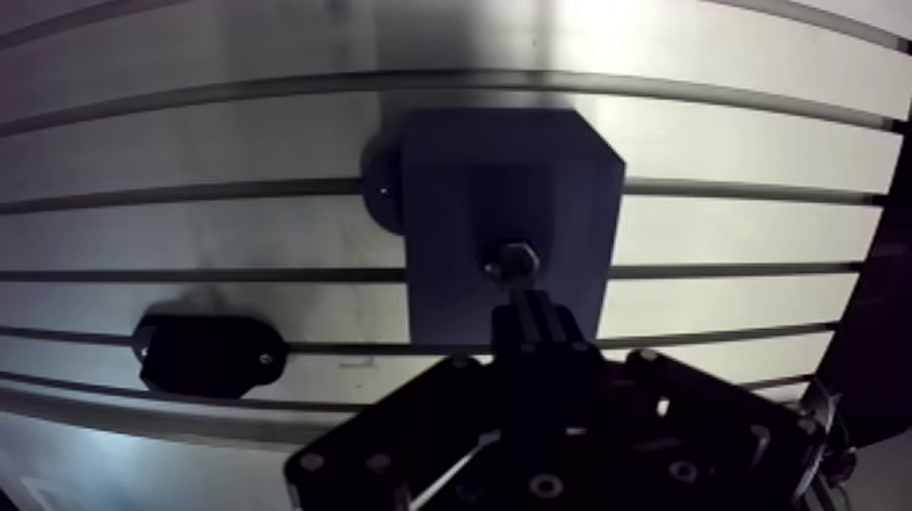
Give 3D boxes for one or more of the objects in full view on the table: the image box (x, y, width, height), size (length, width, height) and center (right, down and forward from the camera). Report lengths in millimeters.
- black plastic bracket: [133, 315, 157, 83]; [105, 39, 30]; [-147, 58, 273] mm

